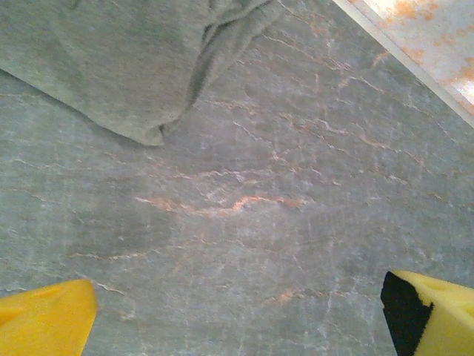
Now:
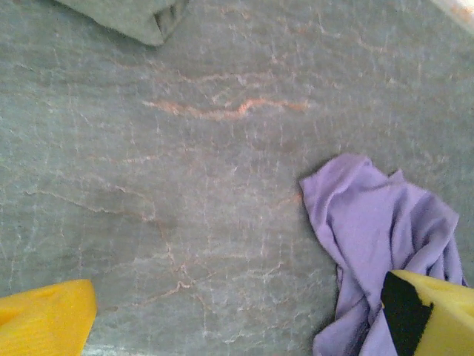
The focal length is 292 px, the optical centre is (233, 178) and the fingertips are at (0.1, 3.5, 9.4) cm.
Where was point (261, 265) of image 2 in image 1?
out of view
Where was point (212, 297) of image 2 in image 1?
out of view
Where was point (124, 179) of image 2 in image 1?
[107, 276]
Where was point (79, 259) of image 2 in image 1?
out of view
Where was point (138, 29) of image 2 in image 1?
[138, 136]
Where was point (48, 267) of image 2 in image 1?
out of view
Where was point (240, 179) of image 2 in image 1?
[226, 277]
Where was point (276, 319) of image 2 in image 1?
out of view
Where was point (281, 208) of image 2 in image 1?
[265, 307]
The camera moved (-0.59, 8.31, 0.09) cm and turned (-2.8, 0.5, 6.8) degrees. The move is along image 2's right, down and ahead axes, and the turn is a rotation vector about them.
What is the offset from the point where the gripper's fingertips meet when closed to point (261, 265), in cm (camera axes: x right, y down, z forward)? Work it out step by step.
Match in image 1: out of view, so can't triangulate
Estimated depth ≈ 29.5 cm
Right of the camera = (x - centre x) × depth / focal length = (261 - 233) × 29.5 / 292 = 2.8 cm
Down from the camera = (y - centre y) × depth / focal length = (265 - 178) × 29.5 / 292 = 8.8 cm
From the fingertips = (right, down, depth) - fingertips = (2.8, 8.8, 29.5) - (0.1, 3.5, 9.4) = (2.7, 5.3, 20.1) cm
If I closed now, would that point be between the fingertips? no
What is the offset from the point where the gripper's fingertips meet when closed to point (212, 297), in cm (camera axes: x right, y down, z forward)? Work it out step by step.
Match in image 1: out of view, so can't triangulate
Estimated depth ≈ 27.4 cm
Right of the camera = (x - centre x) × depth / focal length = (212 - 233) × 27.4 / 292 = -2.0 cm
Down from the camera = (y - centre y) × depth / focal length = (297 - 178) × 27.4 / 292 = 11.2 cm
From the fingertips = (right, down, depth) - fingertips = (-2.0, 11.2, 27.4) - (0.1, 3.5, 9.4) = (-2.1, 7.7, 18.0) cm
If I closed now, would that point be between the fingertips? no
